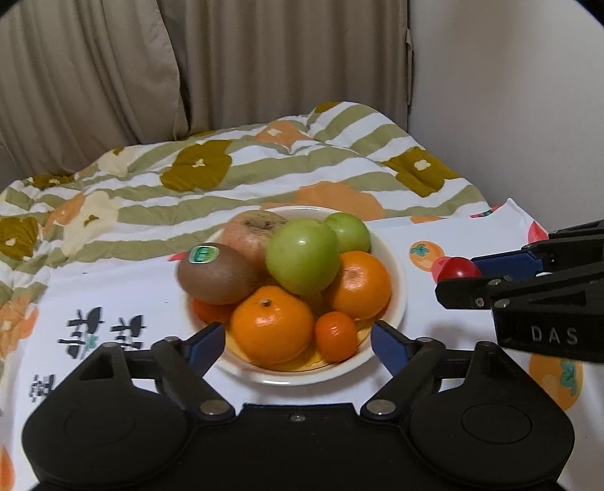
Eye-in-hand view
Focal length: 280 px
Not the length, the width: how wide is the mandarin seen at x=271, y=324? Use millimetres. 57 millimeters
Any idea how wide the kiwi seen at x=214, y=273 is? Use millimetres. 54 millimeters
